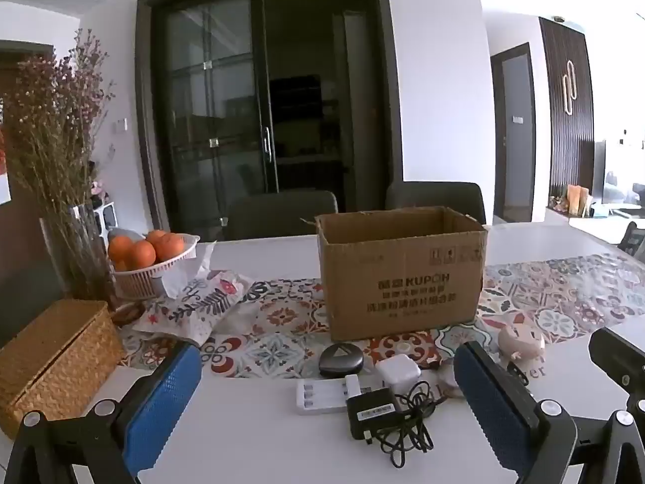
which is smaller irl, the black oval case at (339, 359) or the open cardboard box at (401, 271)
the black oval case
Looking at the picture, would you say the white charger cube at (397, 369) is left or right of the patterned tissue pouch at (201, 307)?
right
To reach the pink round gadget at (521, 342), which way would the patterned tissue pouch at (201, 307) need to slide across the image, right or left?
right
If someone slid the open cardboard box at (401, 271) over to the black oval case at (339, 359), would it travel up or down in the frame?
down
